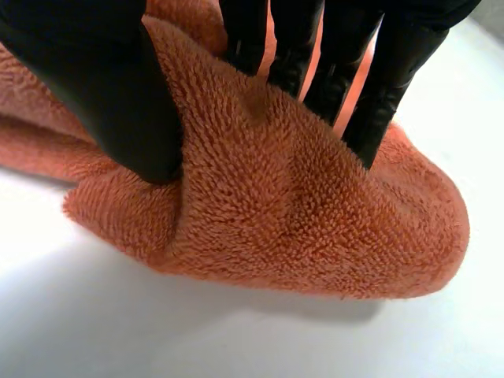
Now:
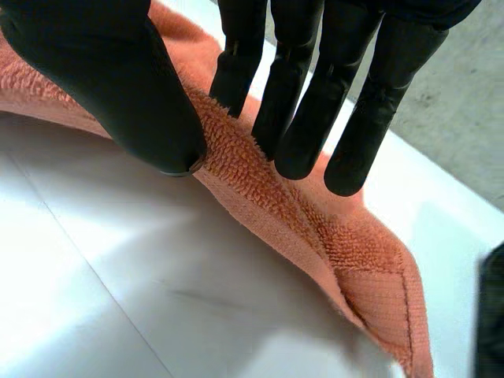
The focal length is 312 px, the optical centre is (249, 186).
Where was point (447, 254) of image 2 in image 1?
out of view
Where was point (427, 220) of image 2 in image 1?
out of view
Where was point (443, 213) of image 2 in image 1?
out of view
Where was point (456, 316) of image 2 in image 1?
out of view
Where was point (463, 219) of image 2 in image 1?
out of view
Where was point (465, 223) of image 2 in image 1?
out of view
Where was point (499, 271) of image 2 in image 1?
out of view
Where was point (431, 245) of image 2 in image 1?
out of view
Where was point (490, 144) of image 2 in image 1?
out of view
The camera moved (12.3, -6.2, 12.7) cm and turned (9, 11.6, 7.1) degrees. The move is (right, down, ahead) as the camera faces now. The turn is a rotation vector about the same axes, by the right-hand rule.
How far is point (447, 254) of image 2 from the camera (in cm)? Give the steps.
In image 1: out of view, so can't triangulate
Depth ≈ 30.7 cm
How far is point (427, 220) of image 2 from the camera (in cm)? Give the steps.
In image 1: out of view, so can't triangulate
Depth ≈ 34.7 cm
